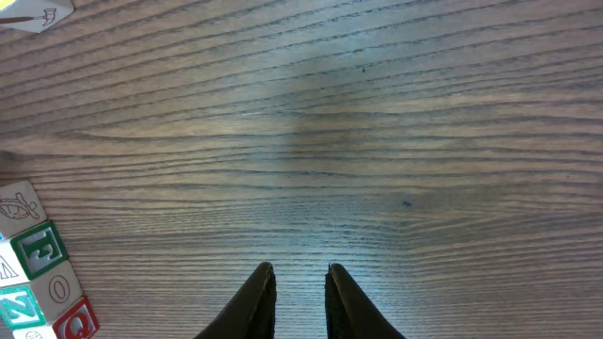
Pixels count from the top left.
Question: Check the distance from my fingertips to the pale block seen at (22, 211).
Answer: Close to 0.208 m.

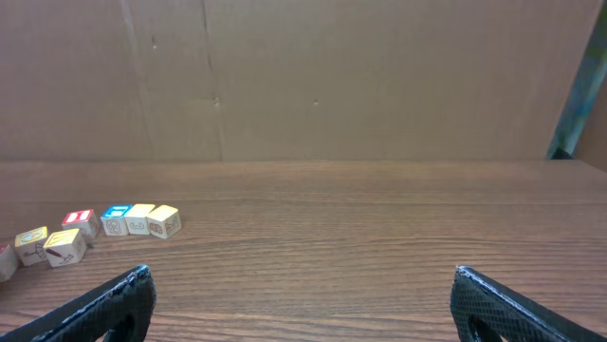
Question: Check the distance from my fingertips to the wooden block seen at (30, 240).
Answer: Close to 0.415 m.

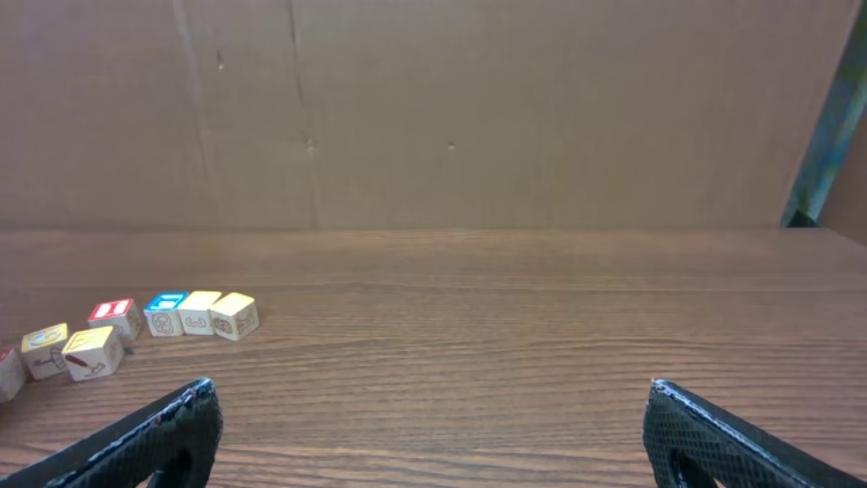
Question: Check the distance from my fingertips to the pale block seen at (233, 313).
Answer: Close to 0.350 m.

